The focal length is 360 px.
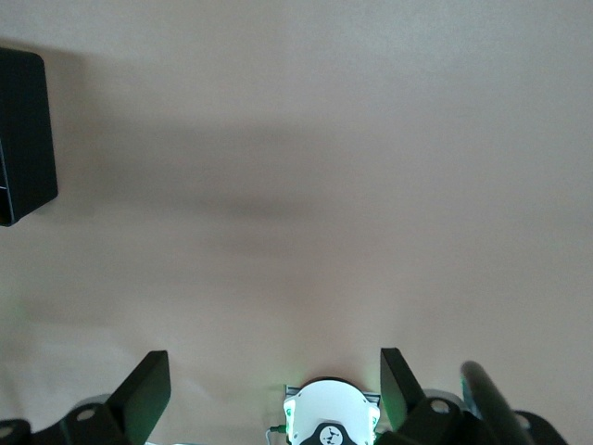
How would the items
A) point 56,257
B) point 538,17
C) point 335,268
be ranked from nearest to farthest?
point 538,17
point 335,268
point 56,257

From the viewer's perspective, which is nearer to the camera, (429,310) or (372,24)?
(372,24)

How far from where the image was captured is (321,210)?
55.9 centimetres

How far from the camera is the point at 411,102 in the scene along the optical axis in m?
0.486

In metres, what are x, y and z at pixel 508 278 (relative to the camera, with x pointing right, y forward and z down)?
(0.335, 0.570, 0.087)

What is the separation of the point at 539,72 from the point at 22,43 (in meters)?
0.709

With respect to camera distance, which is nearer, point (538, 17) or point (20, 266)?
point (538, 17)

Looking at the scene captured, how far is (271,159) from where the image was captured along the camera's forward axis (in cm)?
53.7

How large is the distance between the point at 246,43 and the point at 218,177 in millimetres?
195

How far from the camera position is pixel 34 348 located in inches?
29.20

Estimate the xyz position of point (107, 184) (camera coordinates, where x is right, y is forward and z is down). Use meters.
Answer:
(-0.313, 0.582, -0.064)

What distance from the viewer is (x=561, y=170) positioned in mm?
498

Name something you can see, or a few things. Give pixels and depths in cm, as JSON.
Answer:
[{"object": "box", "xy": [26, 129], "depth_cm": 49.8}]

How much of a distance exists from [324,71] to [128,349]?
0.638 m

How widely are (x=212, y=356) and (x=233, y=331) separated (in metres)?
0.081

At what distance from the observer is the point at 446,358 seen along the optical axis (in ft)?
2.106

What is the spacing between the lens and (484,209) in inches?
20.93

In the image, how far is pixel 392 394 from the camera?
13.4cm
